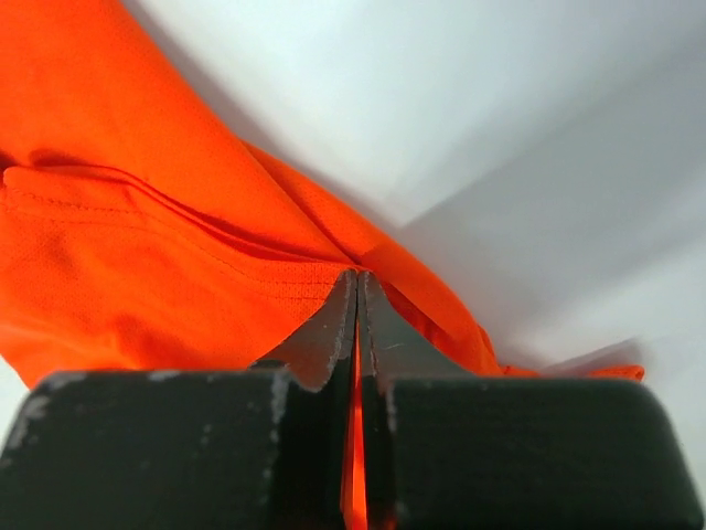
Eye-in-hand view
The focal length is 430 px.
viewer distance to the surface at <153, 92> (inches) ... 6
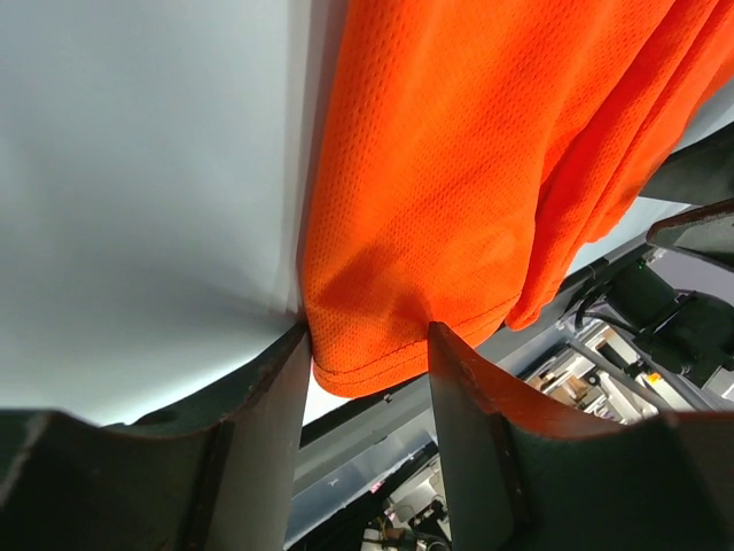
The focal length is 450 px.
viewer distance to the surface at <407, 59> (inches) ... 3
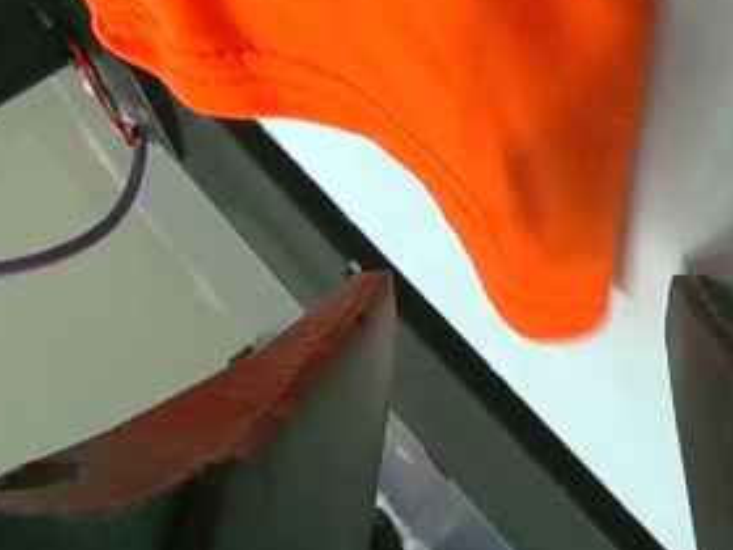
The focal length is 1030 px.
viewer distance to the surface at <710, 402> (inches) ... 5
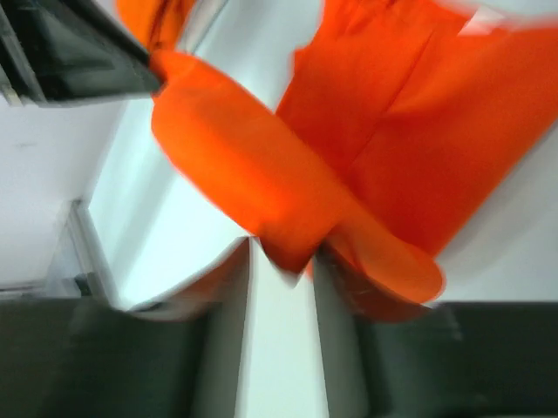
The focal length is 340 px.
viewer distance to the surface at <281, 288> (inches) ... 14
